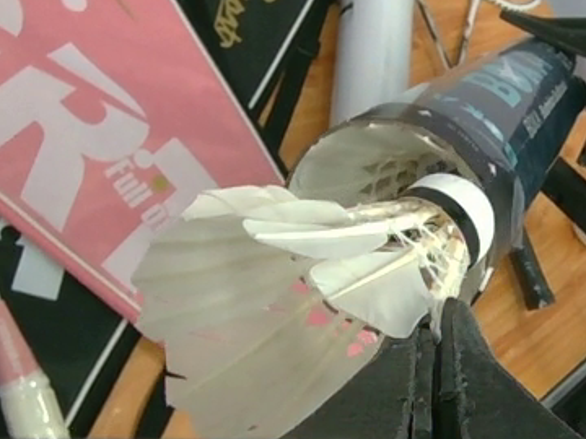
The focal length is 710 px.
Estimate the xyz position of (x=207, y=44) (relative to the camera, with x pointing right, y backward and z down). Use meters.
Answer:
(-0.061, -0.555, -0.132)

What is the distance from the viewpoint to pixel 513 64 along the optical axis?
0.964 ft

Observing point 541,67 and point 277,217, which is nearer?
point 277,217

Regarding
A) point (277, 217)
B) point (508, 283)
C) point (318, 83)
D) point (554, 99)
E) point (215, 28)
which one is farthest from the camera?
point (508, 283)

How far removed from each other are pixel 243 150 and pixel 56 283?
158mm

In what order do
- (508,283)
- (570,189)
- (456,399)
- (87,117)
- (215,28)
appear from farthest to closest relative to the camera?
(508,283) → (215,28) → (87,117) → (570,189) → (456,399)

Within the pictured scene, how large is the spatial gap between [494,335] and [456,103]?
47.2 cm

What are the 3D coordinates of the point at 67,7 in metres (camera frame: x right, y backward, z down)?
(-0.145, -0.508, -0.141)

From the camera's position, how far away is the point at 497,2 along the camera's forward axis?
788 millimetres

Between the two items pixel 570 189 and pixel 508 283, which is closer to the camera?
pixel 570 189

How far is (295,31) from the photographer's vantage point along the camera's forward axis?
23.95 inches

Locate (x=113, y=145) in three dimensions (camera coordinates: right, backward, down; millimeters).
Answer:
(-112, -489, -48)

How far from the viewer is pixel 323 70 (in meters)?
0.629

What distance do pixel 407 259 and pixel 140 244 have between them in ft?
1.176

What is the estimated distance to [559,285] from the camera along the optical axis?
704 millimetres

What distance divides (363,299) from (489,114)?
11.1 centimetres

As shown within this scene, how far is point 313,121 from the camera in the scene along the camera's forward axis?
2.003ft

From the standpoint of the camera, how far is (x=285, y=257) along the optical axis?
14.4cm

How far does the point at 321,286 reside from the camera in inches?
5.50

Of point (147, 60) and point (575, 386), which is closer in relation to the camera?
point (147, 60)

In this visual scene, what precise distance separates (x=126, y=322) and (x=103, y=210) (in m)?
0.072

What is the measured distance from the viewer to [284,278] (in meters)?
0.146

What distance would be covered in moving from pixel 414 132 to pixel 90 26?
0.377m
